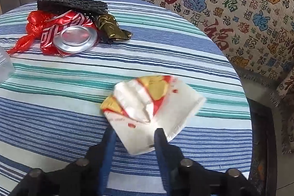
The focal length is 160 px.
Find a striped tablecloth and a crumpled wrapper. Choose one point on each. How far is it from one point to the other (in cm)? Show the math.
Striped tablecloth: pixel (33, 118), depth ≈ 13.9 cm
Crumpled wrapper: pixel (152, 103), depth ≈ 15.4 cm
Gap in the image plane ≈ 12.3 cm
Depth gap = 15.4 - 13.9 = 1.5 cm
Distance = √(gap in the image plane² + depth gap²) = √(12.3² + 1.5²) = 12.4 cm
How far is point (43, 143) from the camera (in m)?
0.13
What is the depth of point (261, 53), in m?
0.49
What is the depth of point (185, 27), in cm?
31.6
